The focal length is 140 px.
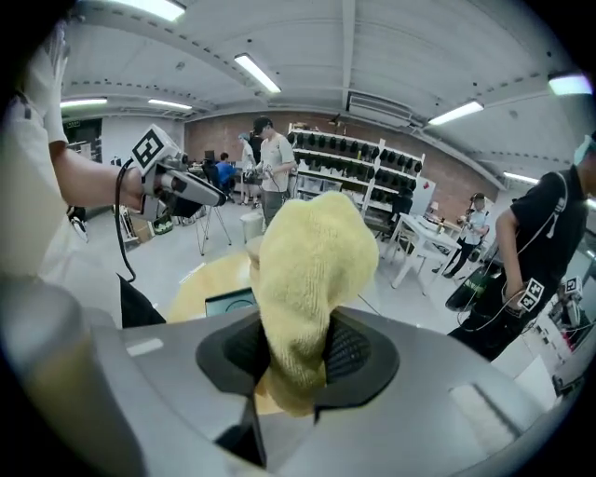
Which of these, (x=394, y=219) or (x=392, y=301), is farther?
(x=394, y=219)

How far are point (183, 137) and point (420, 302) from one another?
26.878 ft

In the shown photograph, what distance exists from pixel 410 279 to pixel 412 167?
2456mm

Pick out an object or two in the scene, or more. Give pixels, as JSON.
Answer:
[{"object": "yellow cloth", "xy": [312, 269]}]

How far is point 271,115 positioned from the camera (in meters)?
3.253

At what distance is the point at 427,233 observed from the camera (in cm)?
121.7

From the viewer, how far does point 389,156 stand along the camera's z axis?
2.445m

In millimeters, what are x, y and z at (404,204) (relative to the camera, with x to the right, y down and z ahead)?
(1932, -545, 2218)

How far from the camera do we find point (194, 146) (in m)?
4.089

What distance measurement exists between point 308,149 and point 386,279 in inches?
118.20

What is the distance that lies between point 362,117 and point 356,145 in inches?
38.89

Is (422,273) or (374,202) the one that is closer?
(422,273)

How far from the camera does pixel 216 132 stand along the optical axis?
374.6cm

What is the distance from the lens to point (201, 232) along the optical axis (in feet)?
6.848

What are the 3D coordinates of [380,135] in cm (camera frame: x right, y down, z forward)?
(198.8, -243.1, 277.1)

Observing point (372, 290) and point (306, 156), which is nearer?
point (372, 290)

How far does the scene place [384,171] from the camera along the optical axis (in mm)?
2616

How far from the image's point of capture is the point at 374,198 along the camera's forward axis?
9.699 ft
